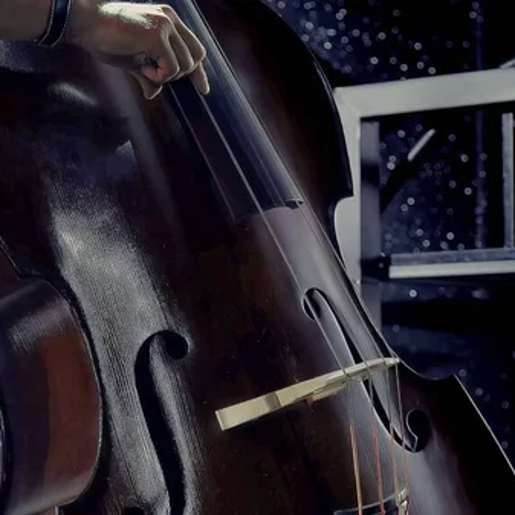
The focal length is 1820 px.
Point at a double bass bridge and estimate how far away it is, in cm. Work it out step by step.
Pixel: (301, 393)
Opposite edges: (217, 421), (399, 359)
Apparent span = √((399 − 217)² + (421 − 359)²) = 192 px
Physical span ≈ 16.0 cm
Depth = focal length × physical span / apparent span = 1820 × 16.0 / 192 = 151.7 cm
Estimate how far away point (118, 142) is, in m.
1.61
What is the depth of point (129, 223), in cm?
157.9
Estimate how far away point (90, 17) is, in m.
1.50
